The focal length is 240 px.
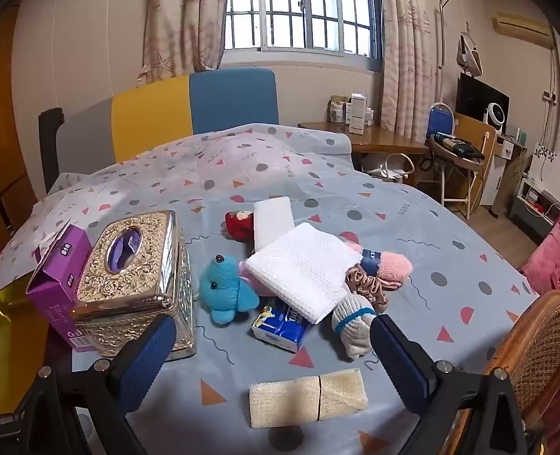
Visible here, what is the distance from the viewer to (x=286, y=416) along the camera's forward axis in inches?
6.06

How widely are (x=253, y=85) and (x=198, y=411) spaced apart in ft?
3.65

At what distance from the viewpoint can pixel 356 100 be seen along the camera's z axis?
964 millimetres

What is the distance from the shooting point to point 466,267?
0.33 m

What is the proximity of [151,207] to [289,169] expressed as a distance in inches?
14.39

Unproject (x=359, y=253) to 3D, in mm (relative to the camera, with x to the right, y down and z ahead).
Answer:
(110, 34, 311)

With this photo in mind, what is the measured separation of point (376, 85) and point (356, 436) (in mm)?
1730

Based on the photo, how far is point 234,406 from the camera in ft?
0.58

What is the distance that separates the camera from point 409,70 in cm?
102.7

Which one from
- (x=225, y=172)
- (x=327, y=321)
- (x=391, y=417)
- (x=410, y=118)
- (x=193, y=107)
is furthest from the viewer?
(x=410, y=118)

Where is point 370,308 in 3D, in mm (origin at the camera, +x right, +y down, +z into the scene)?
(95, 82, 222)

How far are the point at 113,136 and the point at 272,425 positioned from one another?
1162 mm

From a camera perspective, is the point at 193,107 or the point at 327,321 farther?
the point at 193,107

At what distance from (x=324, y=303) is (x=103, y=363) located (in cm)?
20.8

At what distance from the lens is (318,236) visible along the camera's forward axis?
12.57 inches

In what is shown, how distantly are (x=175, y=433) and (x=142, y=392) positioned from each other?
160 millimetres

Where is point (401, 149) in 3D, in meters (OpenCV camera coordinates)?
(0.558, -0.364, 0.941)

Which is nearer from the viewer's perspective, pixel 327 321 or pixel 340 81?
pixel 327 321

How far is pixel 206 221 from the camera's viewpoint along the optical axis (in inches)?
17.77

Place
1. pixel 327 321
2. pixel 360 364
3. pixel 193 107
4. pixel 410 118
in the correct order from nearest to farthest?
pixel 360 364 → pixel 327 321 → pixel 193 107 → pixel 410 118

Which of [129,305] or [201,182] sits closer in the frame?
[129,305]

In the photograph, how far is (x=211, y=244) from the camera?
395 mm

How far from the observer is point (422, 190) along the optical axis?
5.379 feet
